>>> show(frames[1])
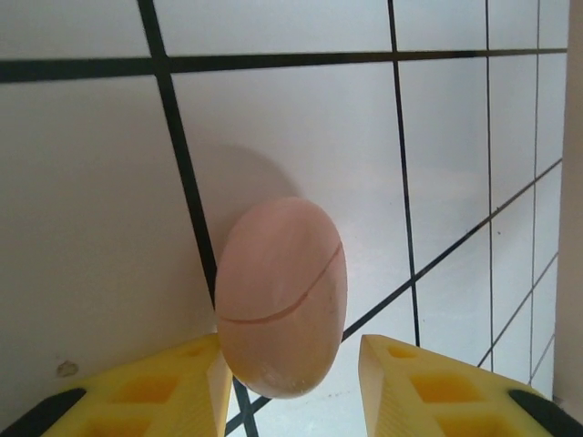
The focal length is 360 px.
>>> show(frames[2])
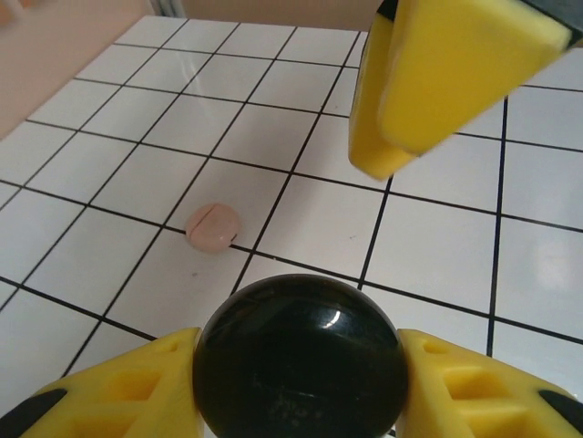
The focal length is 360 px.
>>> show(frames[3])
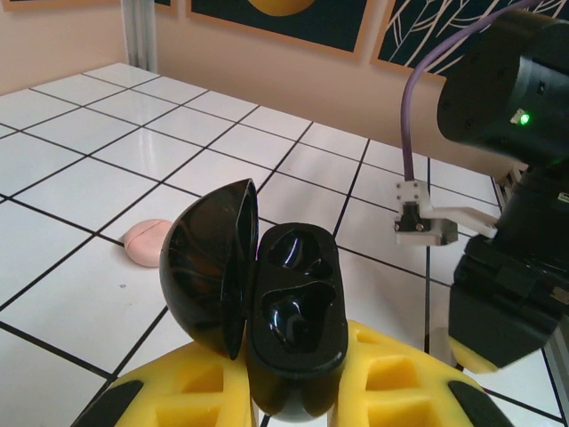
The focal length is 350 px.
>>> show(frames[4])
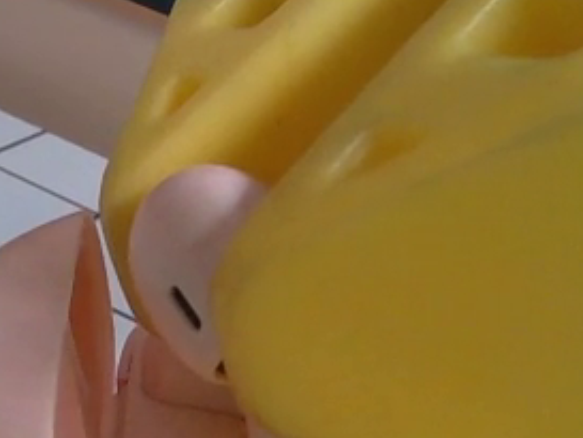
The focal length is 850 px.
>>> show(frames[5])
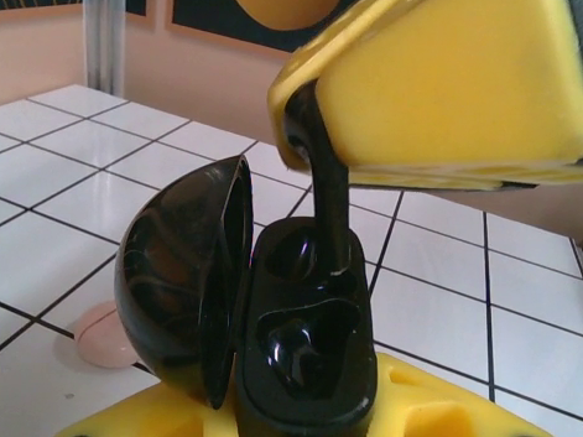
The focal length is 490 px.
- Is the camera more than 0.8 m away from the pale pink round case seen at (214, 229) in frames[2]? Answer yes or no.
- no
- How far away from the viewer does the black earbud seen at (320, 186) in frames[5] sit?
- It's roughly 0.08 m from the lens.
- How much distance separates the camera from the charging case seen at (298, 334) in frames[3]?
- Roughly 0.07 m.
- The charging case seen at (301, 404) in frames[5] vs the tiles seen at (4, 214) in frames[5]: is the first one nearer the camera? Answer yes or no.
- yes
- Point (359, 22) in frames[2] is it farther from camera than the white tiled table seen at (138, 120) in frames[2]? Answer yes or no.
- yes
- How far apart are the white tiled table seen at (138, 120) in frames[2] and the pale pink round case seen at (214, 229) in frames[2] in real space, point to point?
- Close to 0.24 m.
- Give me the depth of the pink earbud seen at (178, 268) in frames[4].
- 0.06 m.
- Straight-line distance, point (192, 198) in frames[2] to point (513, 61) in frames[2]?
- Roughly 0.34 m.
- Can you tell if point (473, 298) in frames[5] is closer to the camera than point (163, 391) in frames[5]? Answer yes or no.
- no
